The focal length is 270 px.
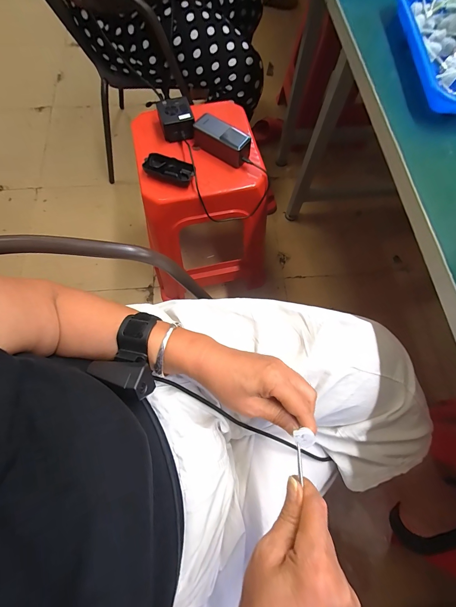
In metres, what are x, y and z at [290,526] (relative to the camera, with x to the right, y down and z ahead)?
(0.051, 0.181, 0.219)

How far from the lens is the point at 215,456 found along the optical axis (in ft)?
1.006

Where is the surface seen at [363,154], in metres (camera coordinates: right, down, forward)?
(0.592, -0.655, 1.183)

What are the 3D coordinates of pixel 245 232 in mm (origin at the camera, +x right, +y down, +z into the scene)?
(47, -188, 716)

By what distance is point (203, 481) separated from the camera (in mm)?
291

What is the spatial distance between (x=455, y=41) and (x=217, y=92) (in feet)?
2.292

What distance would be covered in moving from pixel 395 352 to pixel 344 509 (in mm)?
632

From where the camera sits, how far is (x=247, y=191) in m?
0.626

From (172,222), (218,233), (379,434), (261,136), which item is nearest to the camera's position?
(379,434)

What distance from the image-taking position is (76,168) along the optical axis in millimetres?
1273

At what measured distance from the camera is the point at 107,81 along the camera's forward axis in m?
0.904

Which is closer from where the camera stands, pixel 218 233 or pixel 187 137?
pixel 187 137

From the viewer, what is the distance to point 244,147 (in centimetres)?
60.8

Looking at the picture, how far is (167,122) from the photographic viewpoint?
63.4 centimetres

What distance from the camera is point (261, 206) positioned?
0.650m

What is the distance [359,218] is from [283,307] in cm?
101.3

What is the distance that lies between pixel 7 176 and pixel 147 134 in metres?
1.072

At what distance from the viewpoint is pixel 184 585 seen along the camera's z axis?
0.271 metres

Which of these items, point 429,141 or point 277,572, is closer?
point 277,572

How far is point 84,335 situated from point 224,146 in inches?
20.44

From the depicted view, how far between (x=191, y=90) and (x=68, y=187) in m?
0.730

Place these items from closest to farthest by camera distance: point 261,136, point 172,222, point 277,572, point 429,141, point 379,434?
point 277,572 → point 429,141 → point 379,434 → point 172,222 → point 261,136

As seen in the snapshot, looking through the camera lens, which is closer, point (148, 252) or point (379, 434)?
point (379, 434)
